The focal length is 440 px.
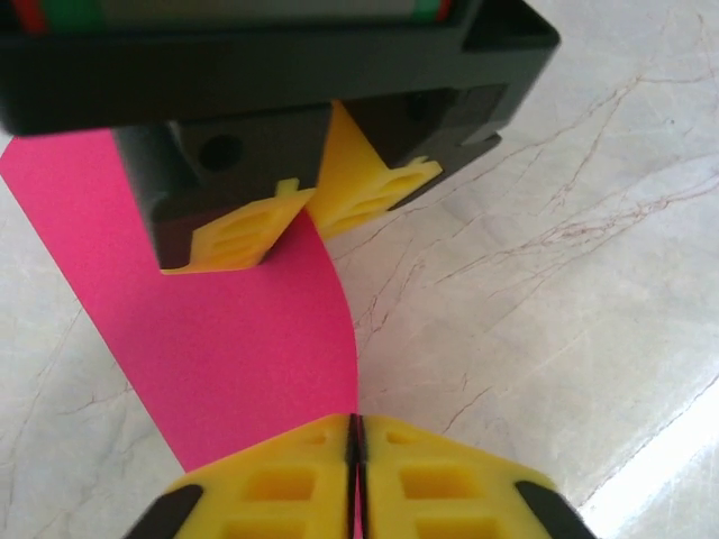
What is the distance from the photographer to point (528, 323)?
0.127m

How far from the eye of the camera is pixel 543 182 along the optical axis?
0.131 meters

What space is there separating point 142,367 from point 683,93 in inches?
7.42

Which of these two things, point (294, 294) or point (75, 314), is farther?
point (75, 314)

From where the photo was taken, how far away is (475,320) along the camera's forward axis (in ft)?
0.428

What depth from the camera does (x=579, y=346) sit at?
0.402ft

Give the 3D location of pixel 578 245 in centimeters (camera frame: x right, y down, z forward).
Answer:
(6.5, -0.7, 12.6)

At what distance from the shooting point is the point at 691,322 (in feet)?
0.383

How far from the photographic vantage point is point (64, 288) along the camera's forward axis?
0.551ft

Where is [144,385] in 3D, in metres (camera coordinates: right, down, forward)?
(-0.071, 0.039, 0.150)

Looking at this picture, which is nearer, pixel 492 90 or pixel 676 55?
pixel 492 90

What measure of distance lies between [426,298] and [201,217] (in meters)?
0.083

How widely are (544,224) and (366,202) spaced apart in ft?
0.199

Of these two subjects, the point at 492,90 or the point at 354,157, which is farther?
the point at 354,157

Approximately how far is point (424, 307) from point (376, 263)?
2.0cm

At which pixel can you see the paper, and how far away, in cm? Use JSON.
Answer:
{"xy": [236, 348], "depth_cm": 13.6}

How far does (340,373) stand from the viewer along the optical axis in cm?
12.8

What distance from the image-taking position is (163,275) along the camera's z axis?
0.148m
